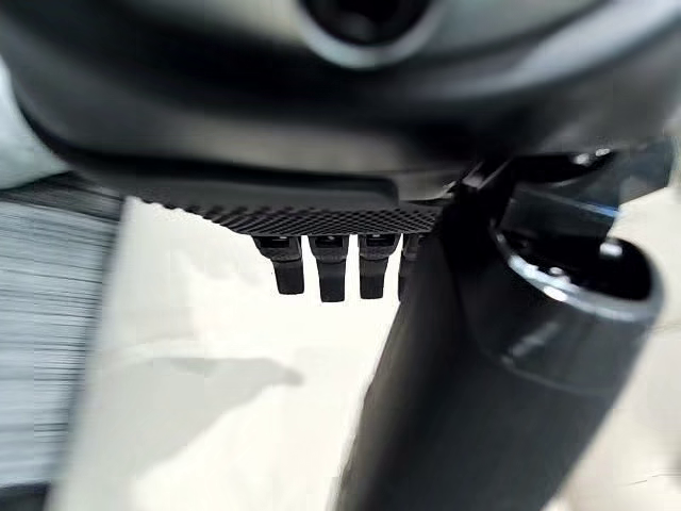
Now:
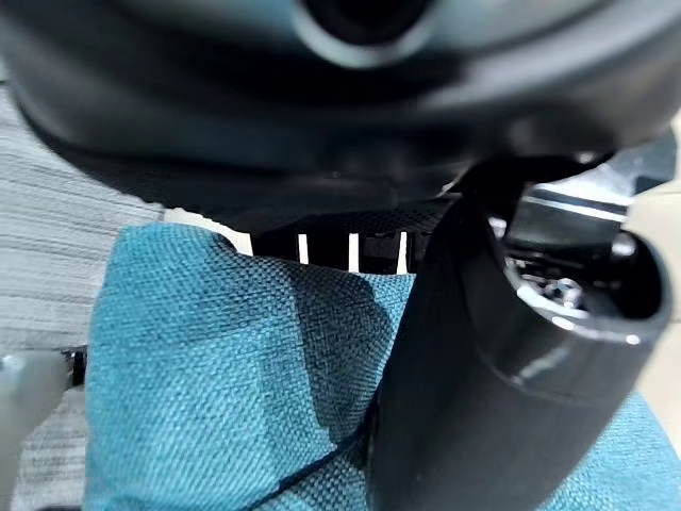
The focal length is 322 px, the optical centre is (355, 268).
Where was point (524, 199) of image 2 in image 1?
moved
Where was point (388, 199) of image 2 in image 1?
on the gripper
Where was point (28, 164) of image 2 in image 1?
out of view
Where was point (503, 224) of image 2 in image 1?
moved
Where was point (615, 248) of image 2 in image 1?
on the gripper
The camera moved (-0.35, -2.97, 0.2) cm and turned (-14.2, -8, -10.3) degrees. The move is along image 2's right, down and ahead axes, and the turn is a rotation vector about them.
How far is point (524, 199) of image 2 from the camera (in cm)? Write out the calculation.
Match in image 1: it moved, so can't triangulate
Depth by eye ≈ 5.8 cm
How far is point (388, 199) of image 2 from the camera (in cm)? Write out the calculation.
Match in image 1: it moves with the camera, so can't triangulate
Depth by eye ≈ 6.8 cm
